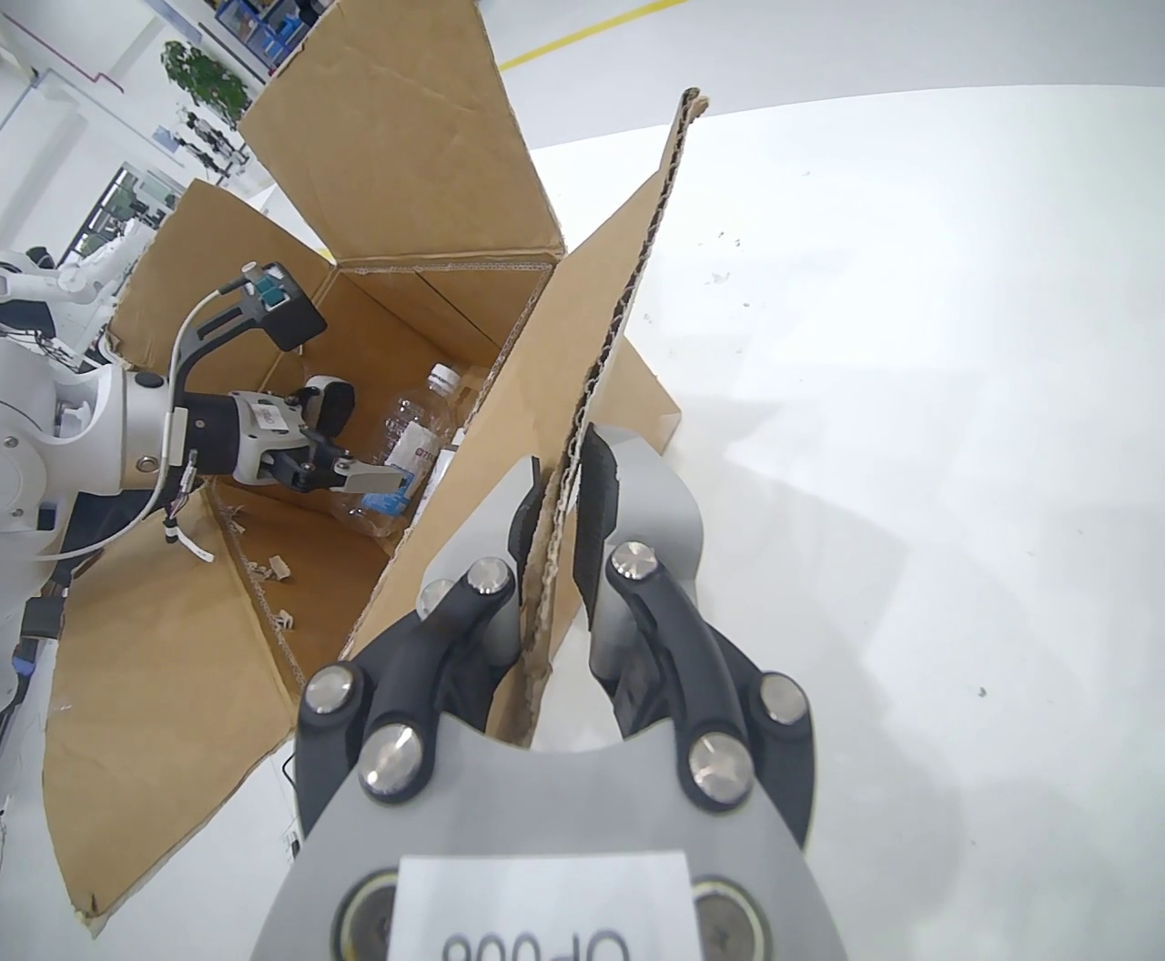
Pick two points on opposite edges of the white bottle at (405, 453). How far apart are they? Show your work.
Real size ~ 17.7 cm
Edge pixels: (356, 530), (456, 374)
Size in the image = sqrt((456 - 356)**2 + (530 - 374)**2) = 185 px
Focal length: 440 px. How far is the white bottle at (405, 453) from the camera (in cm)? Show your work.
Distance = focal length * real size / size in the image = 440 * 17.7 / 185 = 42.1 cm
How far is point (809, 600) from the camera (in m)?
0.23
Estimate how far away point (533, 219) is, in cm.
20.5
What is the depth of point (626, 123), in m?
1.60
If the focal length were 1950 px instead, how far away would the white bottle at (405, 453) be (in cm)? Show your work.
Distance = focal length * real size / size in the image = 1950 * 17.7 / 185 = 186.6 cm
